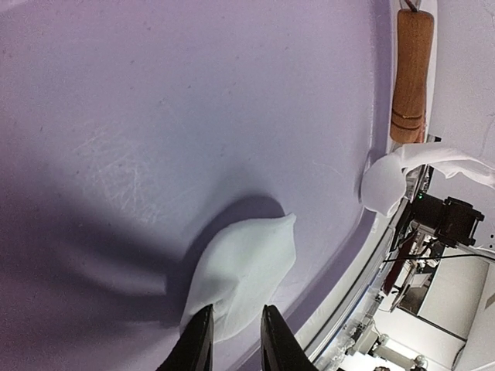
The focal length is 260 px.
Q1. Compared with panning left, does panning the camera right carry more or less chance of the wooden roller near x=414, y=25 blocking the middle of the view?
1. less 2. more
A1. 2

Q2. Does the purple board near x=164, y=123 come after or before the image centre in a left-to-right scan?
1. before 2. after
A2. 1

